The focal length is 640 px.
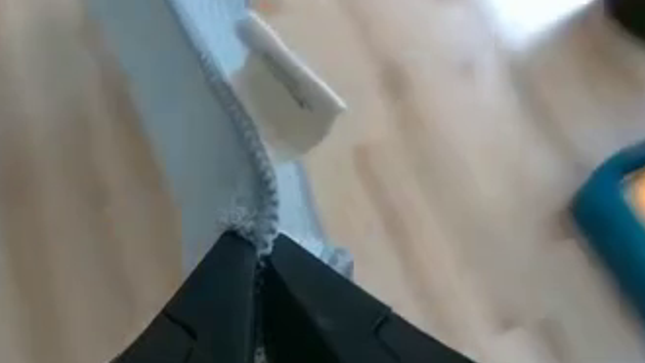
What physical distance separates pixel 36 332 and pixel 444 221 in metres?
0.29

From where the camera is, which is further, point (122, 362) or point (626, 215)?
point (626, 215)

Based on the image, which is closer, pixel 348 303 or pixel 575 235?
pixel 348 303

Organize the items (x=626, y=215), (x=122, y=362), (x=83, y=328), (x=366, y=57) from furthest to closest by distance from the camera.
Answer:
1. (x=366, y=57)
2. (x=626, y=215)
3. (x=83, y=328)
4. (x=122, y=362)

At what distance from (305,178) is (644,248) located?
0.22 meters

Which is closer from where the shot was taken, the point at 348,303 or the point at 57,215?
the point at 348,303

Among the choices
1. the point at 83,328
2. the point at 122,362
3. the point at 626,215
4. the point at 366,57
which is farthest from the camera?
the point at 366,57

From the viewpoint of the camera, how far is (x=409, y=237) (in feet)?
1.52

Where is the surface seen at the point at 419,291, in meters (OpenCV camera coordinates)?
(0.062, 0.073, 0.448)

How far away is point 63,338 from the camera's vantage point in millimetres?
370

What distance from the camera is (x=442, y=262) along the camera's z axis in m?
0.46

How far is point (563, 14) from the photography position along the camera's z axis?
602 mm

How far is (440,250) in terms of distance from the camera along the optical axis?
46.5cm

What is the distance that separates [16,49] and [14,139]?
7.8 cm

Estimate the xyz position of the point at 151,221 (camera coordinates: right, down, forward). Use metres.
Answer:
(-0.115, 0.027, 0.417)

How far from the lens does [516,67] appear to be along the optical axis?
22.02 inches

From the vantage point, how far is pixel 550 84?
561 millimetres

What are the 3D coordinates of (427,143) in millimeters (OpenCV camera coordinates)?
(77, -29, 503)

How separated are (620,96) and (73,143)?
44.4 cm

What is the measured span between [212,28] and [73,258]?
209 mm

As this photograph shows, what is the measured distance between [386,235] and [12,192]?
0.26m

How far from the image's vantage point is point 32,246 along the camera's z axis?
38.7cm

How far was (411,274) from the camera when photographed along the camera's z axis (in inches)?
17.78
